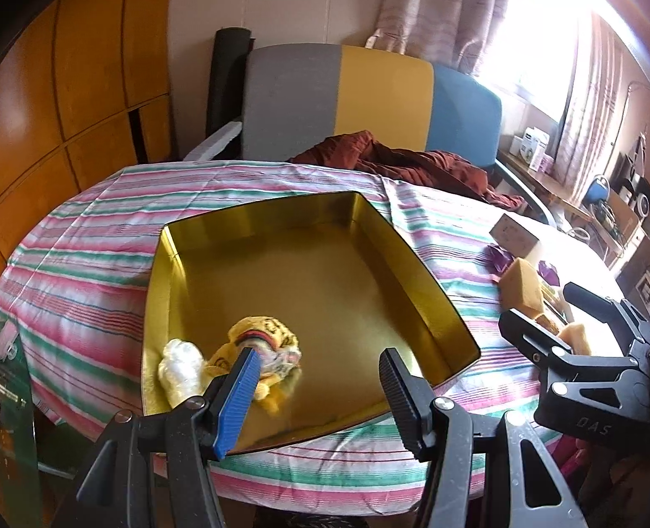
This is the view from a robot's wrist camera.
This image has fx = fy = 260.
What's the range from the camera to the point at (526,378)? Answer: 0.215 m
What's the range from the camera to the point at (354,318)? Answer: 0.269 m
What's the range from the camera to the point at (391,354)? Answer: 0.106 m
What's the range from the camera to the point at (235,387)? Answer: 0.084 m
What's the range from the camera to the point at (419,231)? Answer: 0.404 m
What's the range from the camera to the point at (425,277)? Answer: 0.258 m
